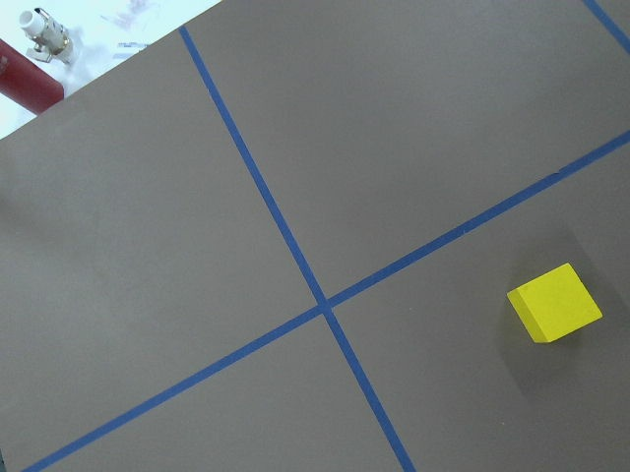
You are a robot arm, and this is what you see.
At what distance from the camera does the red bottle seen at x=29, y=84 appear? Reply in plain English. Close to 66.3 cm.
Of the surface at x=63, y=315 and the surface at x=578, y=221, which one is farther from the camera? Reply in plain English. The surface at x=63, y=315 is the farther one.
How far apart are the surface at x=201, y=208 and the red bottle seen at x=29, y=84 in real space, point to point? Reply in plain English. ~37.0 cm
